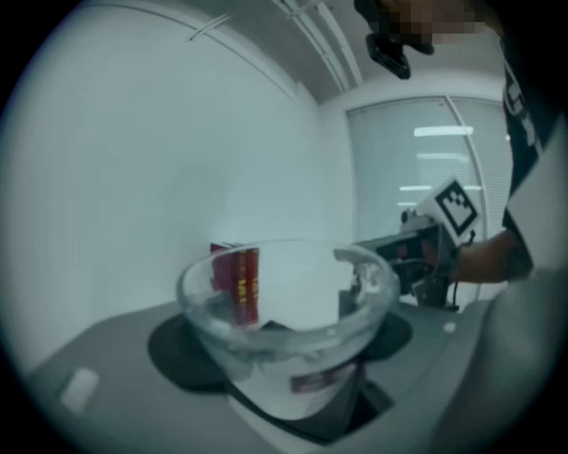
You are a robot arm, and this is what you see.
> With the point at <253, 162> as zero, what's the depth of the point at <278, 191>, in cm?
In this image, the point at <278, 191> is behind the point at <253, 162> by roughly 13.3 cm.
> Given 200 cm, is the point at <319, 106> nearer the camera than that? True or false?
True
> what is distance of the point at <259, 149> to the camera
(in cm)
The estimated depth of the point at <259, 149> from the camera is 61.5 cm.
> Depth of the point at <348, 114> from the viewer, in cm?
Seen from the camera, the point at <348, 114> lies at a depth of 106.7 cm.
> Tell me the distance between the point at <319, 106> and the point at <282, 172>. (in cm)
Between the point at <319, 106> and the point at <282, 172>, the distance is 129.2 cm.
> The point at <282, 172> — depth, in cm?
The camera depth at the point at <282, 172> is 75.2 cm.
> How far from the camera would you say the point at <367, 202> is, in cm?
Looking through the camera, the point at <367, 202> is about 96.8 cm away.
